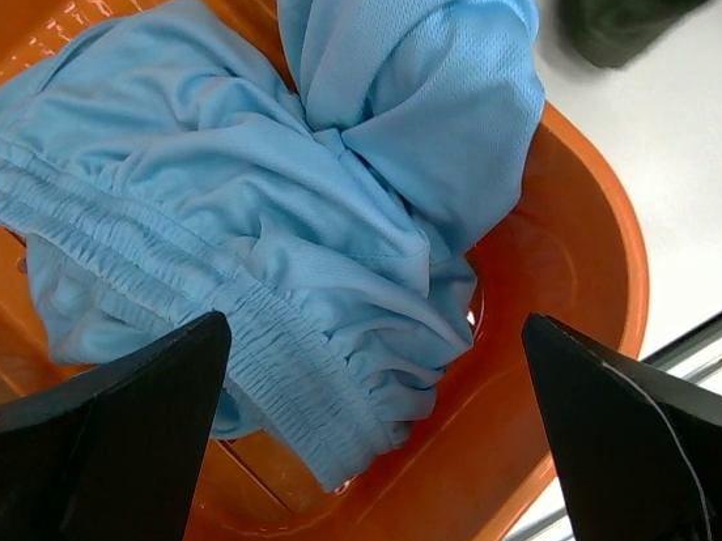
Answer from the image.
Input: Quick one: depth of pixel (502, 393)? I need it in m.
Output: 0.25 m
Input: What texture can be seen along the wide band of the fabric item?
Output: The band is gathered and ribbed, with small puckers along its stitching.
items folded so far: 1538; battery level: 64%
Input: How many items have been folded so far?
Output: 1538 items
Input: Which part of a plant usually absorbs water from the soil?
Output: The roots
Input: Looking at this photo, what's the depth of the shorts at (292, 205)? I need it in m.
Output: 0.24 m
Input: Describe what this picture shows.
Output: A crumpled light blue garment with an elastic band lies in an orange plastic container, with two dark gripper fingers reaching in from the bottom.
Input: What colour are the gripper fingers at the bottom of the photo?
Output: The gripper fingers are black.
